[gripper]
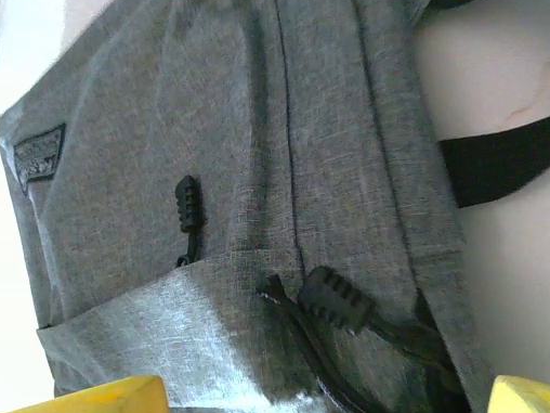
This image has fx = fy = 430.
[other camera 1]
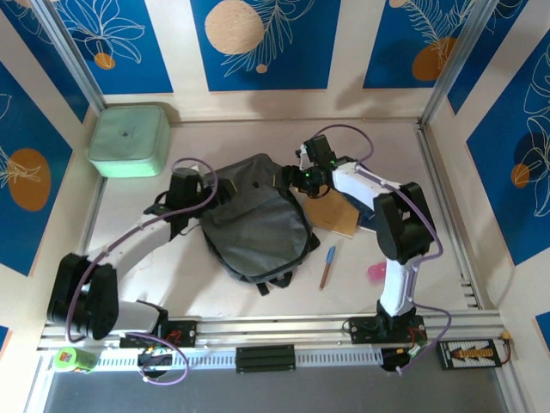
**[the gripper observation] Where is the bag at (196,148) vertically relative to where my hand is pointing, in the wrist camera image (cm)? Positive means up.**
3.1

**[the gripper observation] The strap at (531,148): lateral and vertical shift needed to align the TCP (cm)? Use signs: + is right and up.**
[6.3, 4.0]

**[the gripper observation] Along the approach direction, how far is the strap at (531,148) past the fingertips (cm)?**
6.2

